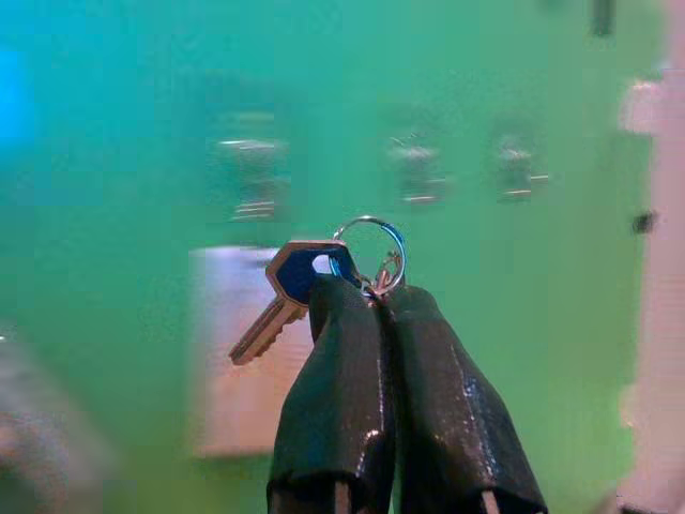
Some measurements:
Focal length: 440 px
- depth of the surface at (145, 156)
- Approximately 147 millimeters.
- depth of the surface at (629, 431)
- Approximately 444 millimeters.
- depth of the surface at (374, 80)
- Approximately 204 millimeters.
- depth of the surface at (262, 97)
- Approximately 171 millimeters.
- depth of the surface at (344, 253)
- Approximately 106 millimeters.
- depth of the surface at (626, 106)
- Approximately 362 millimeters.
